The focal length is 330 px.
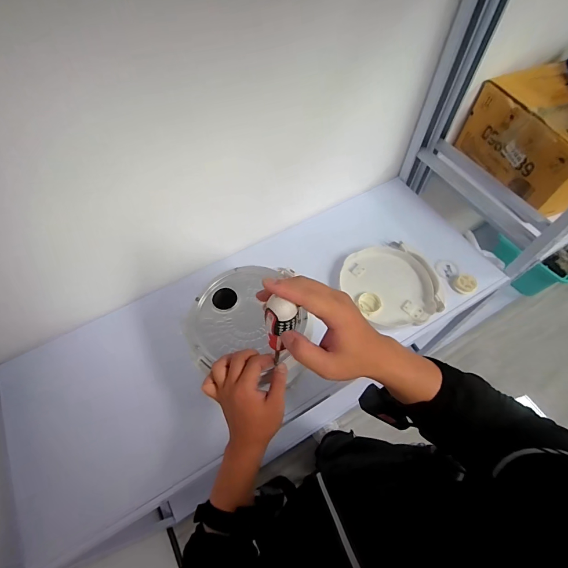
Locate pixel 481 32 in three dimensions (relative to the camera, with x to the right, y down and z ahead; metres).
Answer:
(0.388, -0.494, 0.644)

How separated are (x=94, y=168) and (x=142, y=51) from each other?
243 millimetres

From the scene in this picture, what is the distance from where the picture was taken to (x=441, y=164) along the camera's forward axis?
2.920 feet

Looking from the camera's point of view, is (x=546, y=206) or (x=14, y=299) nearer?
(x=14, y=299)

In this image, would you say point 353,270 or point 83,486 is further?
point 353,270

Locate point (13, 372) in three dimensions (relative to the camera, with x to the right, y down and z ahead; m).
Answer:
(-0.562, 0.183, 0.678)

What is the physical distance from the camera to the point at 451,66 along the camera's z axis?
27.50 inches

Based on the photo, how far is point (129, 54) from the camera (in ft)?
2.033

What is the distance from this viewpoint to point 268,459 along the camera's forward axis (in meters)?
1.393

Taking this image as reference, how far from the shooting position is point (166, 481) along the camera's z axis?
2.113 ft

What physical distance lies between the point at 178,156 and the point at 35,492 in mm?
712

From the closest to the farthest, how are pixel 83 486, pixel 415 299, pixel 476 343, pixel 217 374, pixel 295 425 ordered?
pixel 217 374, pixel 83 486, pixel 415 299, pixel 295 425, pixel 476 343

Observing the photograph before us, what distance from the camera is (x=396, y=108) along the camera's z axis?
77.4 centimetres

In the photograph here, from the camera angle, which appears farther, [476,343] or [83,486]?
[476,343]

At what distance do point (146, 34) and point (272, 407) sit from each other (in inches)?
27.69

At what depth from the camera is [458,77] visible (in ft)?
2.364

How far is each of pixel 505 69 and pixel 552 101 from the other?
6.70 inches

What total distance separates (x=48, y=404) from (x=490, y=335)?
2158 millimetres

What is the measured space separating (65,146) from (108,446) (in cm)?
58.5

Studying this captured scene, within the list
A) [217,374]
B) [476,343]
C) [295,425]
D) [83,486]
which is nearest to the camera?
[217,374]

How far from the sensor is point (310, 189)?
883 millimetres

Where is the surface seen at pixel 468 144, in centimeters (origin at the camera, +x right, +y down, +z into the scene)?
(53.7, -40.7, 95.6)

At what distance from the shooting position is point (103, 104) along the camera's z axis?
2.077ft
